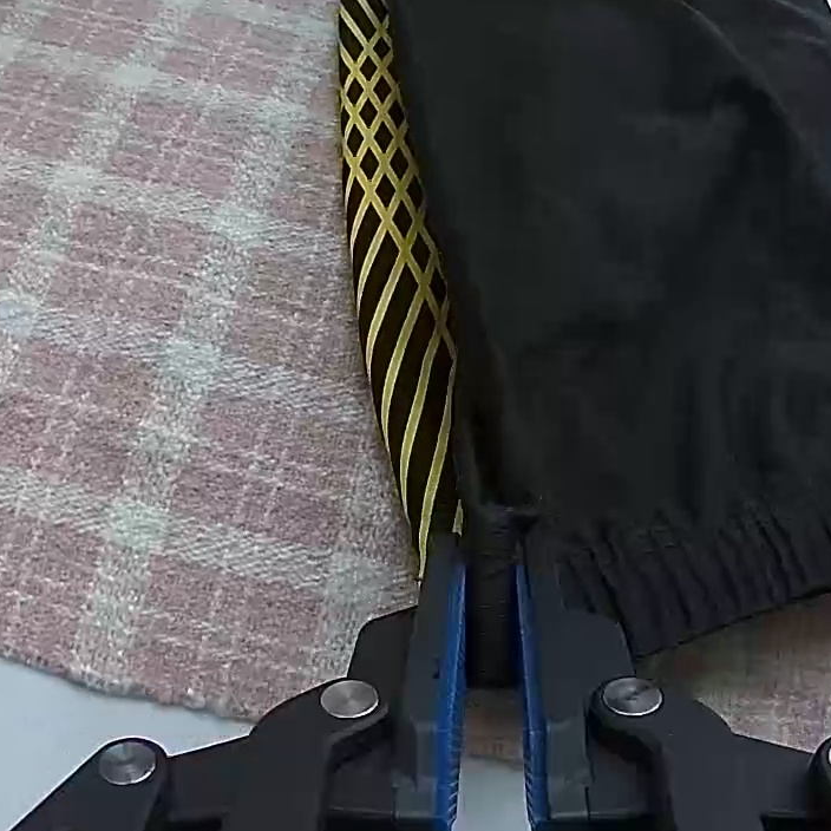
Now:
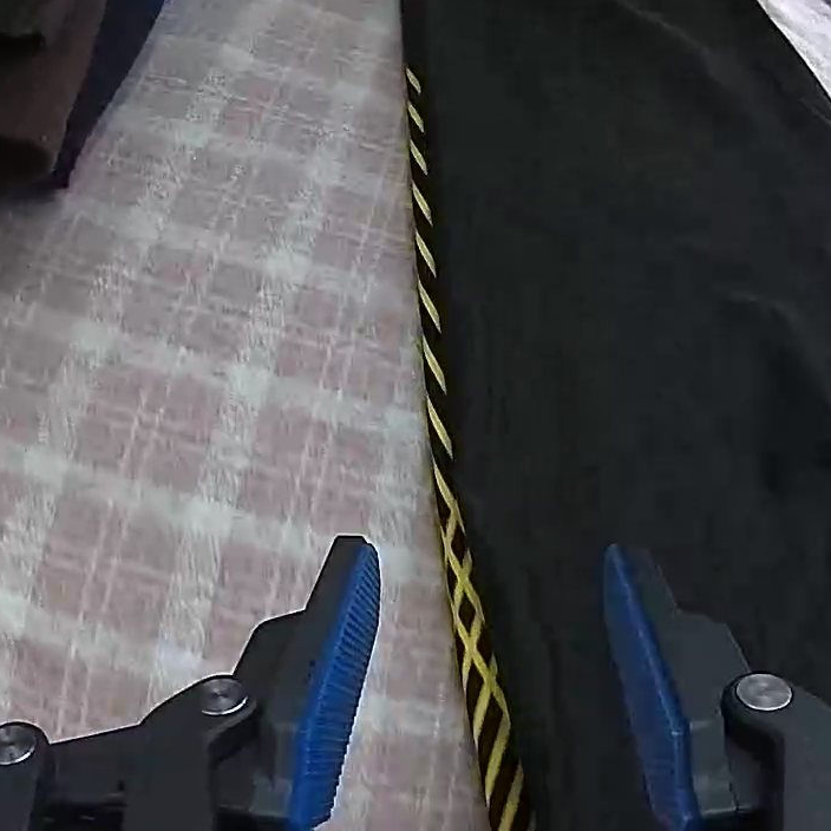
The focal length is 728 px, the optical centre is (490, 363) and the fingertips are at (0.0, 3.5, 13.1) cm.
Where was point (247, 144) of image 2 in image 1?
out of view
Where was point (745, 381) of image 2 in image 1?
[651, 50]
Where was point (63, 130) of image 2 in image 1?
out of view
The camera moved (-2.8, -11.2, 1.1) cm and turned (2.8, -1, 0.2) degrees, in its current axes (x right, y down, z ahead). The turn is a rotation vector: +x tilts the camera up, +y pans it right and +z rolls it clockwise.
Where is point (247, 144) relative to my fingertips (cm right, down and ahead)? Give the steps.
In image 1: out of view, so can't triangulate
Estimated depth ≈ 22.5 cm
Right of the camera ≈ -8.1 cm
Down from the camera ≈ -7.3 cm
Offset = (right, down, depth) - fingertips = (-8.1, -7.3, 22.5) - (0.0, 3.5, 13.1) = (-8.1, -10.8, 9.4) cm
Would closing now pinch that exact spot? no
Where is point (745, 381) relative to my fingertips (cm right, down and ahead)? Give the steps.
In image 1: (651, 50)
Lens distortion: too large to triangulate
Estimated depth ≈ 24.2 cm
Right of the camera ≈ 8.9 cm
Down from the camera ≈ 0.6 cm
Offset = (right, down, depth) - fingertips = (8.9, 0.6, 24.2) - (0.0, 3.5, 13.1) = (8.9, -2.9, 11.1) cm
Would closing now pinch that exact spot? no
